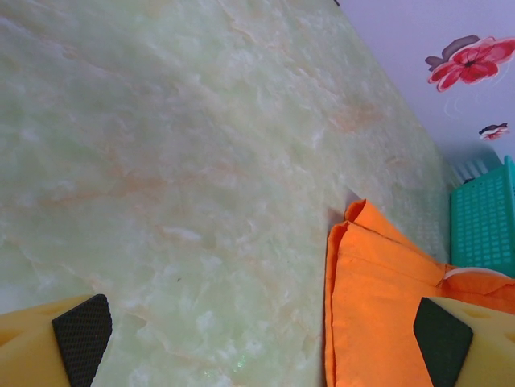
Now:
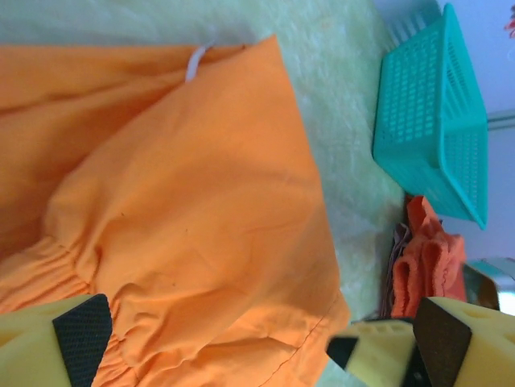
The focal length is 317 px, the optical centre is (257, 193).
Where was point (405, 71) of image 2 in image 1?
[475, 205]
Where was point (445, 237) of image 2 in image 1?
out of view
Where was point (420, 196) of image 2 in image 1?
hidden
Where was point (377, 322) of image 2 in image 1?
out of view
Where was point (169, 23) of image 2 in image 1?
[319, 173]
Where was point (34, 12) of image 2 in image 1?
[260, 171]
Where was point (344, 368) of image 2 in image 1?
out of view
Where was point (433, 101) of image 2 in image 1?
[507, 233]
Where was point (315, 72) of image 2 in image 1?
[402, 204]
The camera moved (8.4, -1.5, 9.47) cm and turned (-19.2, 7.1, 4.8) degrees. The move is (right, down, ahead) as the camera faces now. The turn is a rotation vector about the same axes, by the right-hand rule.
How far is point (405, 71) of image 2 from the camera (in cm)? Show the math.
Match in image 1: (475, 205)
Lens distortion: small
Corrected for the turn = (475, 205) rotated by (19.2, -7.1, -4.8) degrees = (427, 82)
Disparity in x = 427 − 405 = 22 px
Pixels from centre = 427 − 257 = 170 px
Depth = (focal length × move right − pixels from centre × move ahead) / disparity = (317 × 8.4 − 170 × 9.47) / 22 = (2662.8 − 1609.9) / 22 = 1052.9 / 22 = 47.9 cm
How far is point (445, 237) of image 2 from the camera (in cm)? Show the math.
Match in image 1: out of view, so can't triangulate
Depth ≈ 50.9 cm
